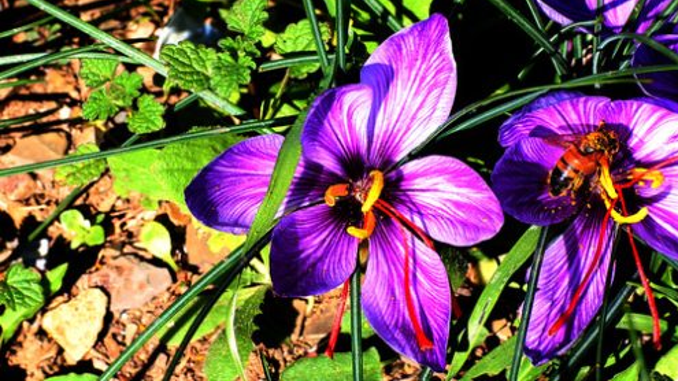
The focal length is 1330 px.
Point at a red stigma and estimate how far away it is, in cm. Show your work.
Position in the image: (406, 269)
Edges: (389, 203), (423, 350)
Apparent size = sqrt((423 - 389)**2 + (350 - 203)**2) = 151 px
Actual size ~ 2.4 cm
Distance from the camera = focal length * actual size / apparent size = 1330 * 2.4 / 151 = 21.1 cm
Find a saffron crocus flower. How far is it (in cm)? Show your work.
Position in the image: (367, 193)
Edges: (373, 328), (386, 40)
Apparent size = sqrt((386 - 373)**2 + (328 - 40)**2) = 288 px
Actual size ~ 4.7 cm
Distance from the camera = focal length * actual size / apparent size = 1330 * 4.7 / 288 = 21.7 cm
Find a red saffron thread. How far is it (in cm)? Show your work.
Position in the image: (339, 318)
Edges: (329, 357), (351, 274)
Apparent size = sqrt((351 - 329)**2 + (357 - 274)**2) = 86 px
Actual size ~ 1.4 cm
Distance from the camera = focal length * actual size / apparent size = 1330 * 1.4 / 86 = 21.7 cm
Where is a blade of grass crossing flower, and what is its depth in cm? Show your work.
Position in the image: (278, 181)
Edges: (251, 244), (306, 111)
Apparent size = sqrt((306 - 251)**2 + (244 - 111)**2) = 144 px
Actual size ~ 2.2 cm
Distance from the camera = focal length * actual size / apparent size = 1330 * 2.2 / 144 = 20.3 cm
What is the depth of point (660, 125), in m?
0.216
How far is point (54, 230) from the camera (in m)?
0.278
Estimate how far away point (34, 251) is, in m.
0.274
